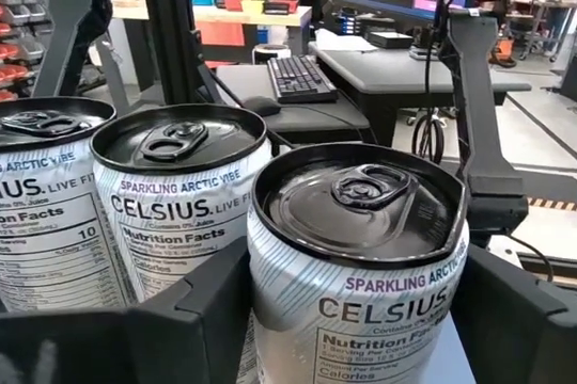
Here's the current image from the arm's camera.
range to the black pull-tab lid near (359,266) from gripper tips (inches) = 1.5
